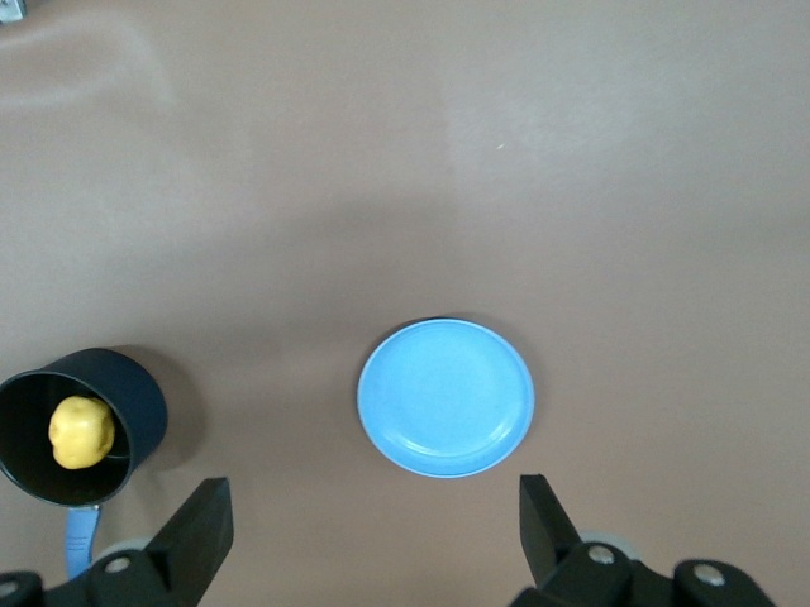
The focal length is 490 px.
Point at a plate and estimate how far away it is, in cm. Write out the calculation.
Location: (446, 391)
Edges: (358, 398), (533, 398)
Span in the image = 533 − 358 = 175 px
Actual span ≈ 20.1 cm
Depth = focal length × actual span ÷ span in the image = 490 × 20.1 ÷ 175 = 56.3 cm
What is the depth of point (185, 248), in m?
0.564
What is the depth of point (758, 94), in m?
0.473
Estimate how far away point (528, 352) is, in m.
0.562
